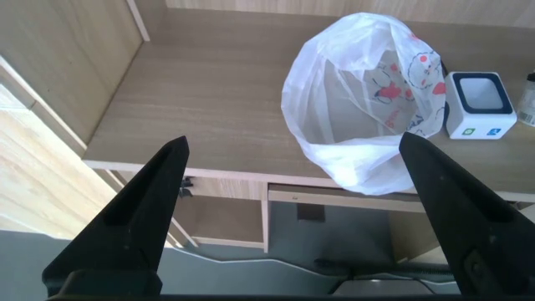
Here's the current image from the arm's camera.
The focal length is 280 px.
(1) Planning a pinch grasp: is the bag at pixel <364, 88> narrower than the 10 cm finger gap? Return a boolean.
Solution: False
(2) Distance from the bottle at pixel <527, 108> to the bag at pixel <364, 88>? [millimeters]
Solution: 312 mm
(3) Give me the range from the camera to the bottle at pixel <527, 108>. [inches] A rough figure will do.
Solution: 21 in
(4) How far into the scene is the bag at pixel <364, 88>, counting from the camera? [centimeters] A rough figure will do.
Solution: 56 cm
